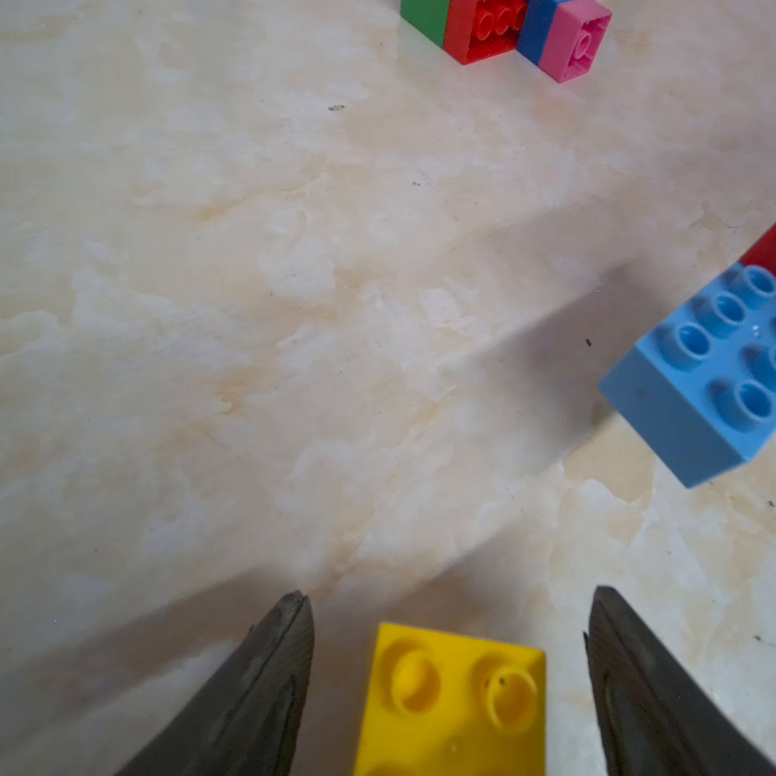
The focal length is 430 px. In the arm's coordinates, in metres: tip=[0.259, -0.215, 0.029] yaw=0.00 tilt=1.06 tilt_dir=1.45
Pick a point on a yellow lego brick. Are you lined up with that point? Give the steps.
Yellow lego brick: pixel (452, 698)
Where the gripper would land, going straight down: (429, 625)
Offset right in the picture ≈ -0.002 m
Offset up in the picture ≈ -0.013 m
Picture right, in the arm's axes = (cos(yaw), sin(yaw)) = (cos(0.00), sin(0.00)) = (1.000, 0.000)
Picture up, in the arm's axes = (-sin(yaw), cos(yaw)) = (0.000, 1.000)
Move = offset right · picture right + offset up · picture up = -0.002 · (1.000, 0.000) + (-0.013) · (0.000, 1.000) = (-0.002, -0.013) m
Target = tip + move = (0.259, -0.215) + (-0.002, -0.013) = (0.257, -0.228) m
Length of the move = √((-0.002)² + (-0.013)²) = 0.013 m
Lined up (within 0.02 m)? 0.013 < 0.02, so yes
